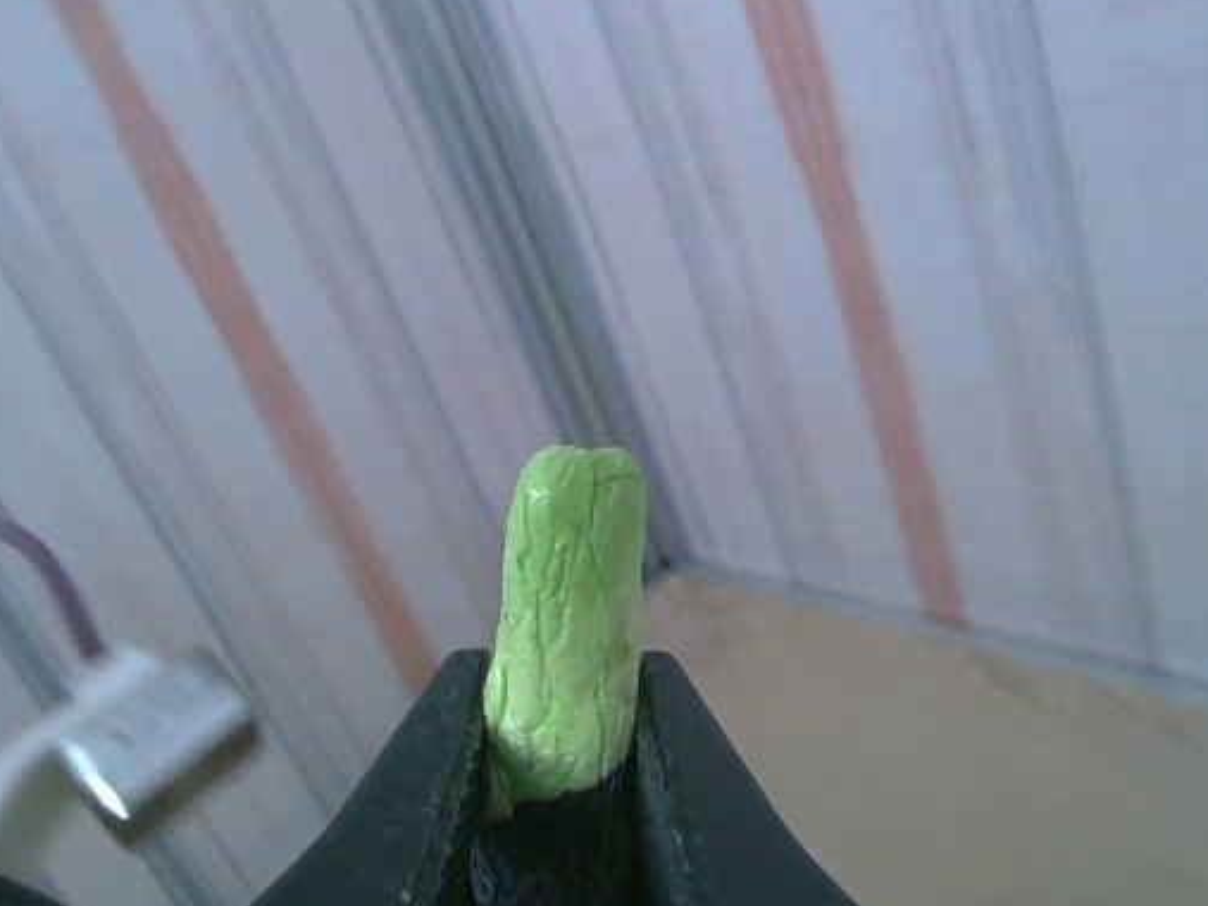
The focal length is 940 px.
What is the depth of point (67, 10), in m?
0.611
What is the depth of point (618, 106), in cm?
69.1
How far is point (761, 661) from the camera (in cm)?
70.4
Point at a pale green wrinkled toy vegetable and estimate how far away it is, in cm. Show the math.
Location: (563, 683)
Opposite edges: (550, 798), (585, 451)
Size in the image = √((585 - 550)² + (798 - 451)²) = 349 px
Real size ≈ 3.0 cm
Depth = focal length · real size / size in the image = 940 · 3.0 / 349 = 8.1 cm
